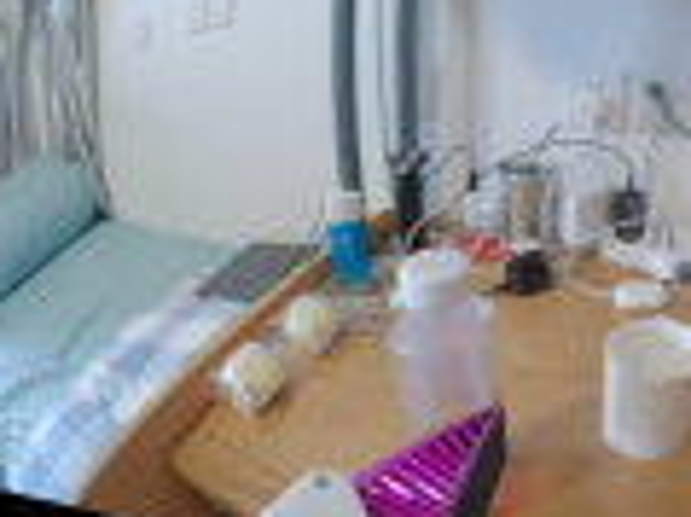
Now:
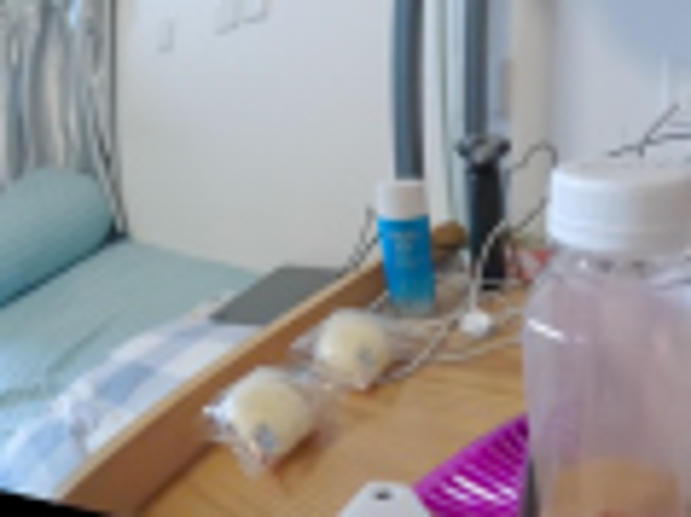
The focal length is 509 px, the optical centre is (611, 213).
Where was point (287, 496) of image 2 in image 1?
[268, 431]
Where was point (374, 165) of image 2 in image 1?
[328, 156]
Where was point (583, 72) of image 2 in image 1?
[497, 82]
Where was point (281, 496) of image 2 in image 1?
[265, 431]
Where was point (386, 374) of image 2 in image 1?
[334, 341]
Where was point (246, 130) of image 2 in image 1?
[218, 122]
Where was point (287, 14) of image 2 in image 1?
[250, 20]
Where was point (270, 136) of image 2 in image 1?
[239, 128]
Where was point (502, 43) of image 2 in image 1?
[430, 55]
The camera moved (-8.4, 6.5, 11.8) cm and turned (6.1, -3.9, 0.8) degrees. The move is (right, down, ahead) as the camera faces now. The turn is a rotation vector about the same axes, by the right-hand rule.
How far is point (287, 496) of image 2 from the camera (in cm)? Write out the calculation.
Match in image 1: (268, 431)
Lens distortion: too large to triangulate
Depth by eye ≈ 20.6 cm
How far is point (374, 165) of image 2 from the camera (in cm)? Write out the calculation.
Match in image 1: (328, 156)
Lens distortion: too large to triangulate
Depth by eye ≈ 71.8 cm
